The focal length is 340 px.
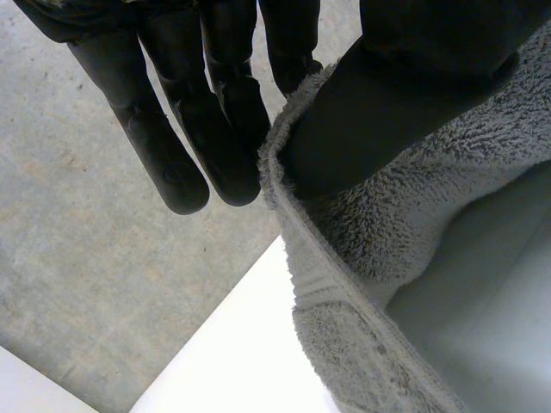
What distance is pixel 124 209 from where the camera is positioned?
0.663 m

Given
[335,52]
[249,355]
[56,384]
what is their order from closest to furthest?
[249,355] → [56,384] → [335,52]

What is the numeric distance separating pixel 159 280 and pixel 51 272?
0.195 metres

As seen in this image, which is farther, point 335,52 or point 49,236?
point 335,52

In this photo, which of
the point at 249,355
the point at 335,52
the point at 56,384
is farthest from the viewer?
the point at 335,52

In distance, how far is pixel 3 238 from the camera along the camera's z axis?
1.990 feet

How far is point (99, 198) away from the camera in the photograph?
0.651 m

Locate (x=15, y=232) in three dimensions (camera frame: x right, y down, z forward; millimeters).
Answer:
(-476, 43, 612)

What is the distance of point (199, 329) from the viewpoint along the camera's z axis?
69.0 cm

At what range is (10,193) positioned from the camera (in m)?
0.610

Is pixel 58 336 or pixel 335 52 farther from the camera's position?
pixel 335 52

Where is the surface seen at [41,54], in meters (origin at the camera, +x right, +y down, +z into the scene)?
(-0.437, -0.288, 0.623)

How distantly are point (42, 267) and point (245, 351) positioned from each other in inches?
16.75

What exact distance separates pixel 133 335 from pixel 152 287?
0.100 meters

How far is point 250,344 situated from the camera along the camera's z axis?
492 millimetres

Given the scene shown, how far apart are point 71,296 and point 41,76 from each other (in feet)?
1.368

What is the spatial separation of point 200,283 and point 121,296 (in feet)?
0.499

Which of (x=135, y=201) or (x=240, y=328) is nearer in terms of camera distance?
(x=240, y=328)

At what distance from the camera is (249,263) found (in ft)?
2.399

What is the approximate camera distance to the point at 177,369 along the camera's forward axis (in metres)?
0.618

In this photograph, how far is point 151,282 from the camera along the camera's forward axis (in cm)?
67.6

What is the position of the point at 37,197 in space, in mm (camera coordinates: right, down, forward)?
(-443, -22, 622)

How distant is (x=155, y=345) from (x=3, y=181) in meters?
0.417
